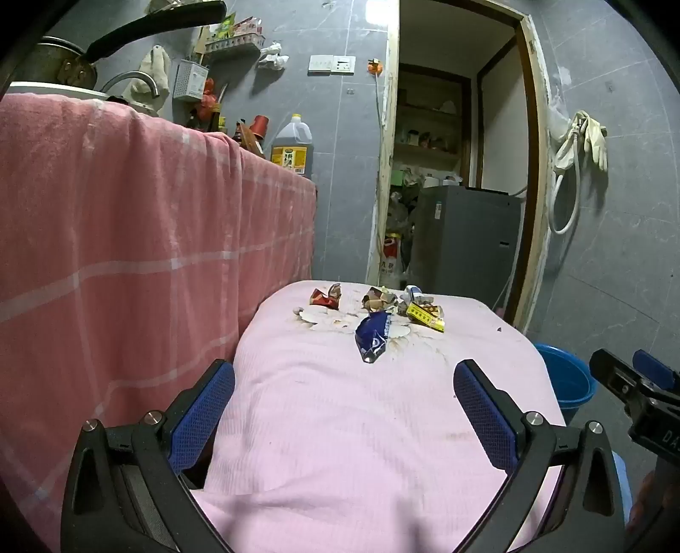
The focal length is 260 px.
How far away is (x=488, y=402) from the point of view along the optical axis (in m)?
0.073

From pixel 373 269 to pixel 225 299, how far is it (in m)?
0.705

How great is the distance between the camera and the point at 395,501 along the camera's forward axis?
0.133 m

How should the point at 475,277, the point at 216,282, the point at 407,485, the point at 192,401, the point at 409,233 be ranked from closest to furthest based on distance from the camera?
the point at 192,401, the point at 407,485, the point at 216,282, the point at 475,277, the point at 409,233

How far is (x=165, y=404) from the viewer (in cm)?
18.6

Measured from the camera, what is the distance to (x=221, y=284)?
28.5 cm

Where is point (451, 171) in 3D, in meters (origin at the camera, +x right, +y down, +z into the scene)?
(0.955, -1.000, 1.963)

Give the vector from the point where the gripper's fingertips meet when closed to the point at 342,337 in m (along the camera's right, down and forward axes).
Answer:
(0.001, 0.032, 0.209)

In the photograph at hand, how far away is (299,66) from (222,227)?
89.5cm

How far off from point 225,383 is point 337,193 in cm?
85.4

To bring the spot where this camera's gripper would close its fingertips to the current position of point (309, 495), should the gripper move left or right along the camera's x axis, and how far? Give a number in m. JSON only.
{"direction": "left", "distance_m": 0.022}

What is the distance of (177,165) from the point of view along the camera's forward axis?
166 mm

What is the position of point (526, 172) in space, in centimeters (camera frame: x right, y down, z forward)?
(106.1, -65.2, 111.3)

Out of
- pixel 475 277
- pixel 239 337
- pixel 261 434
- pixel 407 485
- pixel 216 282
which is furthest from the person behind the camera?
pixel 475 277

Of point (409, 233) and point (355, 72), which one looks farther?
point (409, 233)

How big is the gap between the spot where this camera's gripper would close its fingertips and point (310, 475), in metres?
0.108

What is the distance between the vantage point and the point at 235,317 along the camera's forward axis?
0.339 m

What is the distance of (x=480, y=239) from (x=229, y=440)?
4.562ft

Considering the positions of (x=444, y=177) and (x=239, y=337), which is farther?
(x=444, y=177)

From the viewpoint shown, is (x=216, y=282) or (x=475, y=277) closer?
(x=216, y=282)

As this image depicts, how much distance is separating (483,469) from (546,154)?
1.188 metres

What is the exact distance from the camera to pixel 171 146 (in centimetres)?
15.2

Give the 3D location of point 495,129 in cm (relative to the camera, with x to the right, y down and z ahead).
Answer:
(113.3, -115.5, 140.7)

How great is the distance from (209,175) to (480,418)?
0.278 metres

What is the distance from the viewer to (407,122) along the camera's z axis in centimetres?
186.8

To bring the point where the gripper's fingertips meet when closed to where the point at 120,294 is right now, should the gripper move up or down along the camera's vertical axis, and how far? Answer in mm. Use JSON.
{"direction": "up", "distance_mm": 29}

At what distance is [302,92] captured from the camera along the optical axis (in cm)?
75.8
